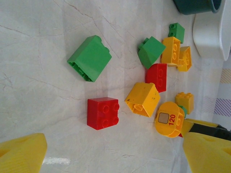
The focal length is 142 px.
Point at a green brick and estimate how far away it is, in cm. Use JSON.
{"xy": [90, 57], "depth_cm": 14.3}
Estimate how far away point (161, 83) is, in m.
0.237
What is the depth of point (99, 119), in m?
0.154
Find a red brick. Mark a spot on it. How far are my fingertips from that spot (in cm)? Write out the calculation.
Where the fingertips would meet: at (114, 140), depth ≈ 9.3 cm
Red brick: at (103, 112), depth ≈ 15.2 cm
Ahead = object depth − fingertip depth = 15.2 − 9.3 = 5.9 cm
Right of the fingertips ≈ -1.2 cm
Down from the fingertips ≈ -0.8 cm
Straight-line distance = √(ahead² + right² + down²) = √(5.9² + (-1.2)² + (-0.8)²) = 6.1 cm
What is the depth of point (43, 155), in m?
0.091
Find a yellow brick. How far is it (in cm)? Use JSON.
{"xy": [142, 99], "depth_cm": 19.3}
